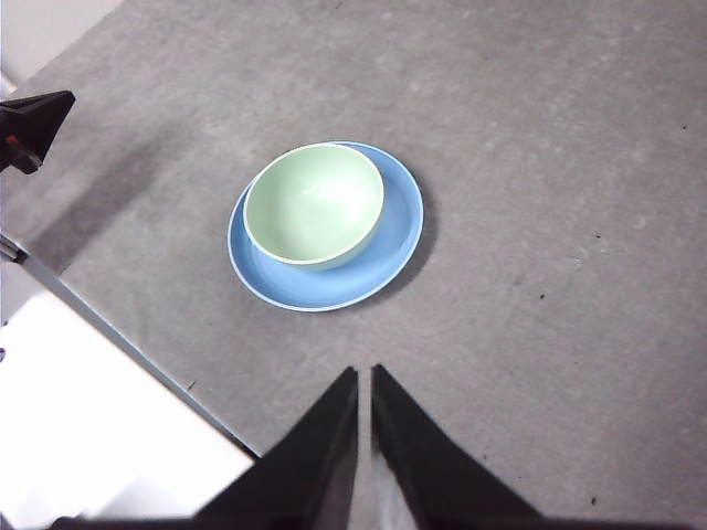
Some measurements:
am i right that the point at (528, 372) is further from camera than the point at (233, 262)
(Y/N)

N

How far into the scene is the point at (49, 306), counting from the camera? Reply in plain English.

The point at (49, 306) appears at a camera distance of 535 millimetres.

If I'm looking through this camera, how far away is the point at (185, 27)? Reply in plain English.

The point at (185, 27) is at a depth of 726 millimetres.

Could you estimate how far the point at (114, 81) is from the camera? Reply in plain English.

The point at (114, 81) appears at a camera distance of 694 millimetres.

